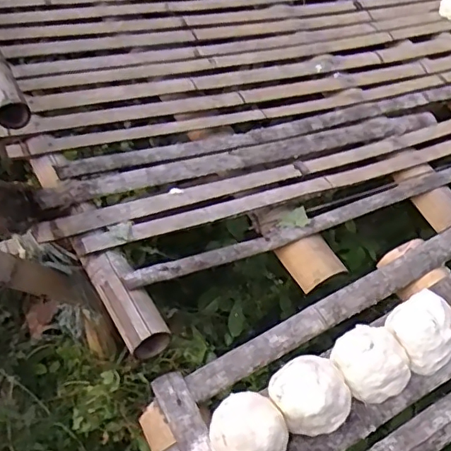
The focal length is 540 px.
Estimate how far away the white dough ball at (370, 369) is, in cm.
69.3
